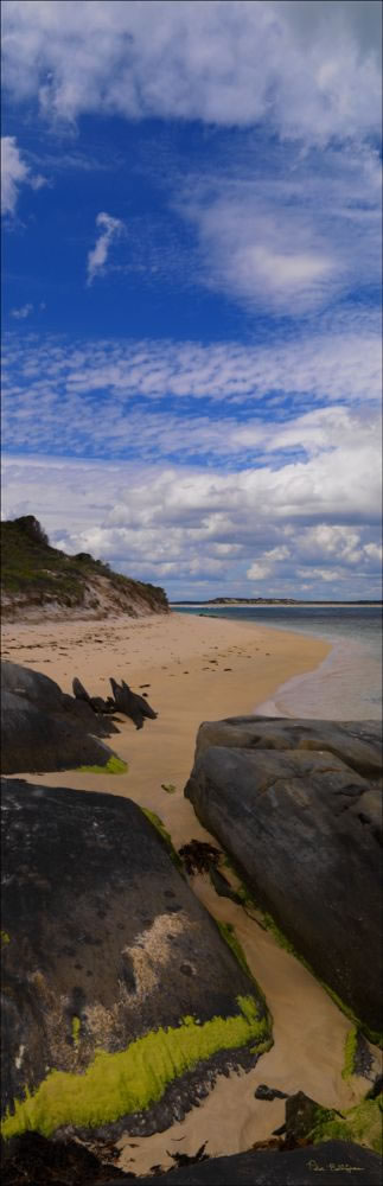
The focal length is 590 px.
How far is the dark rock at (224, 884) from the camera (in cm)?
437.5
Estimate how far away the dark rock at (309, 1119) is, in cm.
272.9
